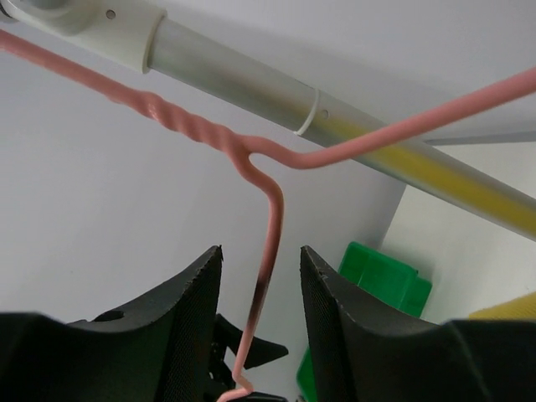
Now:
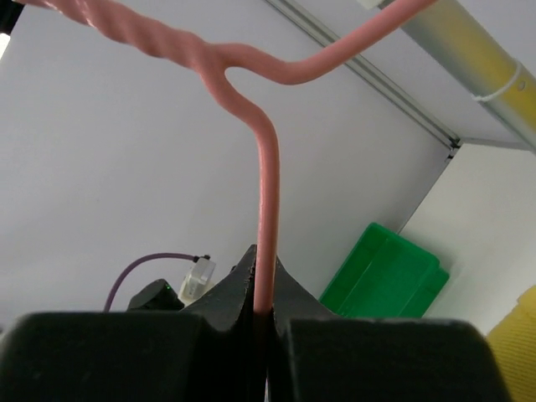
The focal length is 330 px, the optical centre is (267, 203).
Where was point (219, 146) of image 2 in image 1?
[184, 195]
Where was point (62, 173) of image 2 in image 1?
[33, 250]
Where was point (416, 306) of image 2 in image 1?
hidden
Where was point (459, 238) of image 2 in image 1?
[434, 243]
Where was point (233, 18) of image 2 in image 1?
hidden
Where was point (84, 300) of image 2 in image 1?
hidden
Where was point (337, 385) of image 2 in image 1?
on the gripper
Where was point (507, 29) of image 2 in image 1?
[412, 40]
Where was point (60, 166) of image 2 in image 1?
[30, 243]
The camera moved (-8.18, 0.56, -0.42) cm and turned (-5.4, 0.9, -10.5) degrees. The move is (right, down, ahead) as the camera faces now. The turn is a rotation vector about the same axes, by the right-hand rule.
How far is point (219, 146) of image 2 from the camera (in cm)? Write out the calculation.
Match in image 1: (184, 195)
Lens distortion: small
With the camera's turn undone = (184, 195) rotated by (5.4, -0.9, 10.5) degrees = (183, 148)
Shift in x = 183 − 219 = -36 px
Pixels from centre = 183 − 267 = -84 px
Depth = (focal length × move right − pixels from centre × move ahead) ÷ shift = (330 × (-8.18) − (-84) × (-0.42)) ÷ (-36) = (-2699.4 − 35.28) ÷ (-36) = -2734.68 ÷ (-36) = 76.0 cm
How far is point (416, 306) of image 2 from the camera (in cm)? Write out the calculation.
Match in image 1: hidden, so can't triangulate
Estimated depth ≈ 61.2 cm
